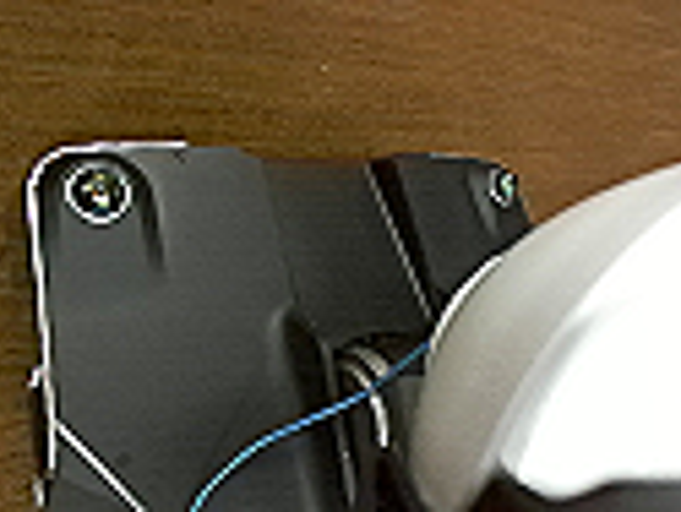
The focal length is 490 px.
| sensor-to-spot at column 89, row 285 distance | 42.2 centimetres. |
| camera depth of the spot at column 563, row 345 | 14.0 centimetres. |
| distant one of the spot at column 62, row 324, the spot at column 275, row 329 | The spot at column 275, row 329. |
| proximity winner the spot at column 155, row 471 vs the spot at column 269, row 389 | The spot at column 155, row 471. |
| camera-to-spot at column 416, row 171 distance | 67.0 centimetres. |
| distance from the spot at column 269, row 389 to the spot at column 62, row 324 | 18.3 centimetres. |
